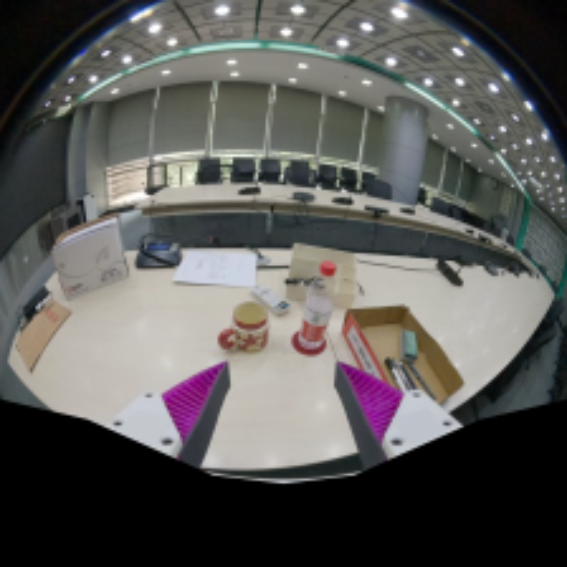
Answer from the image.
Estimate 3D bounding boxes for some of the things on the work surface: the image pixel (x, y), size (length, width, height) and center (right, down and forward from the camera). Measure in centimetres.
- red patterned mug: [249, 332], [11.1, 7.2, 9.3], [-9.6, 11.2, 50.4] cm

